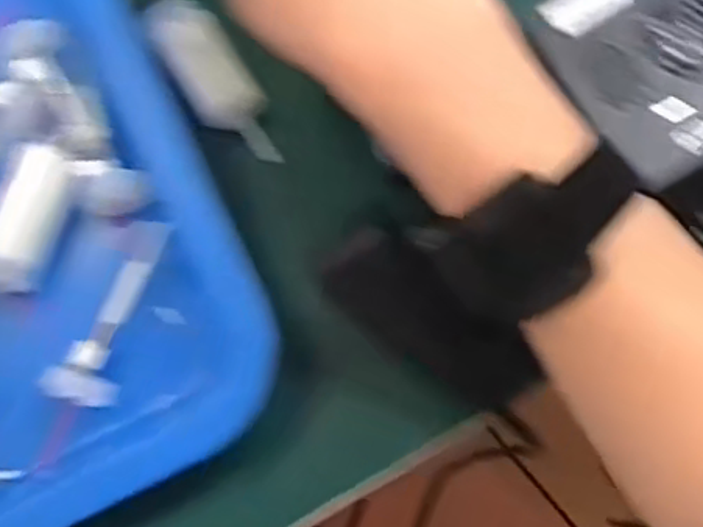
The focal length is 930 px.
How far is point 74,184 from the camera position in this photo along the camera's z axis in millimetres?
332

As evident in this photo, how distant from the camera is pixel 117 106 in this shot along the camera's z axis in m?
0.332

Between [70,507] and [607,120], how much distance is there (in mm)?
204

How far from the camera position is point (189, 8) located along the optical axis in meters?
0.353

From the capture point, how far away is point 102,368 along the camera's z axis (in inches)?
12.69

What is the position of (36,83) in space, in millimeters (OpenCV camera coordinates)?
(-106, -63, 341)

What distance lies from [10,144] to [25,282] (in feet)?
0.163

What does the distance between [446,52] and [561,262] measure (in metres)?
0.063

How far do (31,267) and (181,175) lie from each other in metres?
0.058

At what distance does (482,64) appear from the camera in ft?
0.794

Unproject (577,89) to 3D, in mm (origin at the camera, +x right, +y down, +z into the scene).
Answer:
(74, -56, 292)

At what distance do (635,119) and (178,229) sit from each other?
0.156 meters

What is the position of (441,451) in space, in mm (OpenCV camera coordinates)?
(33, 65, 320)

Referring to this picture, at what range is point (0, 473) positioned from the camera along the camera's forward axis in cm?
32.3

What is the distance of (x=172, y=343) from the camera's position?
32.6cm

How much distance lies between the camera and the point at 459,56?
0.241 metres

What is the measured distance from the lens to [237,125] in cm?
34.7

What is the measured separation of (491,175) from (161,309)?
137 mm
